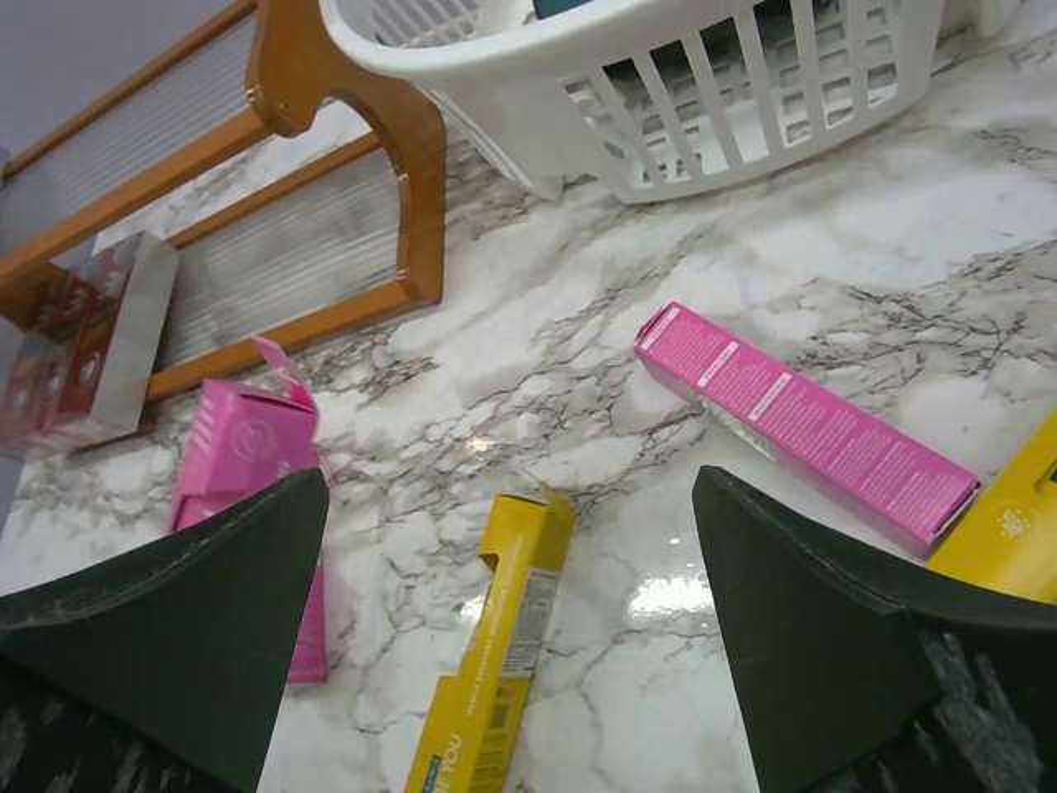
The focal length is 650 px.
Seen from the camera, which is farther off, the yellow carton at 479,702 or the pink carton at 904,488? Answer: the yellow carton
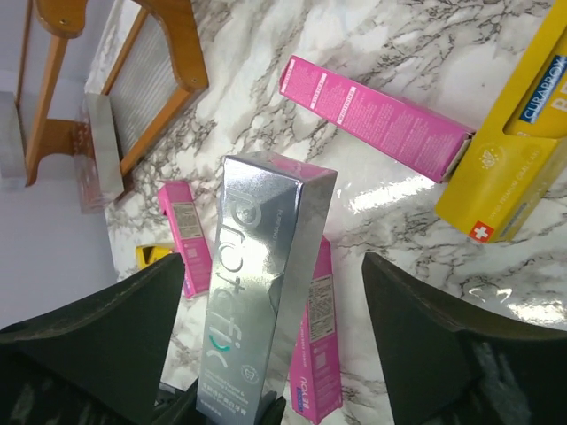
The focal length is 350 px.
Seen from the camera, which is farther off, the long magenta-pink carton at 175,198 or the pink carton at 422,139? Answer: the long magenta-pink carton
